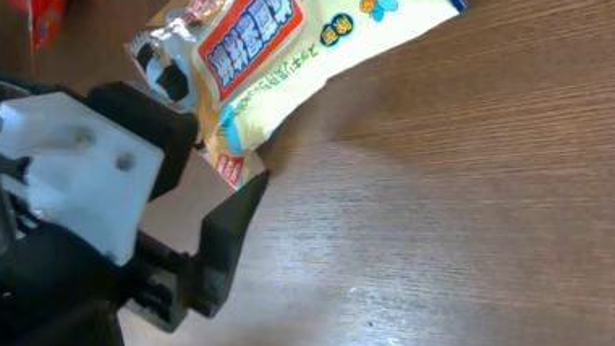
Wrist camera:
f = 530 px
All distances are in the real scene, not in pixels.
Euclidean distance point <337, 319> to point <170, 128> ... 8.4 in.
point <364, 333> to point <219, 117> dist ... 7.1 in.
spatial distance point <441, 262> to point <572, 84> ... 5.2 in.
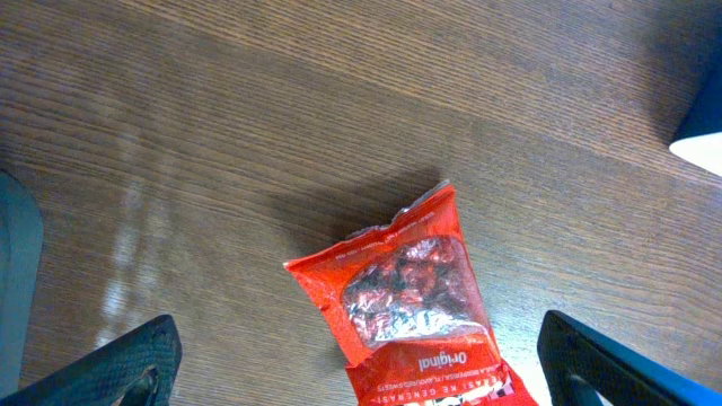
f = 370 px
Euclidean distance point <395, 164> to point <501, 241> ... 3.6 in.
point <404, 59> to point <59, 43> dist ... 8.0 in.
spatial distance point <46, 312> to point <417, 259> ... 9.5 in.
